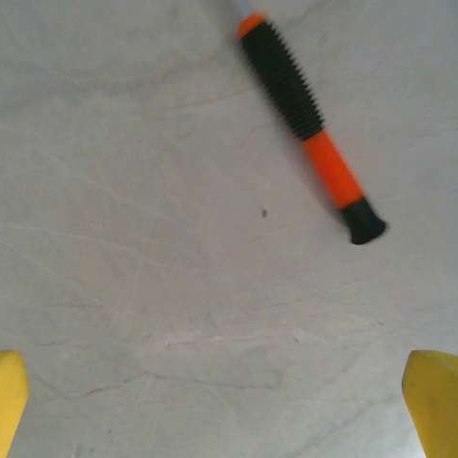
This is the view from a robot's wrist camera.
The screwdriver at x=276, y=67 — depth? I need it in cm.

About 13.0 cm.

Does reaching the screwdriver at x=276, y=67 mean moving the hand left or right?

Right.

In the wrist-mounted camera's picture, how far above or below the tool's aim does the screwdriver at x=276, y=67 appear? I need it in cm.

6.6 cm up.

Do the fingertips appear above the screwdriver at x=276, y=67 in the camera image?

No.

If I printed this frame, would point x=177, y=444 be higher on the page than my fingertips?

No.

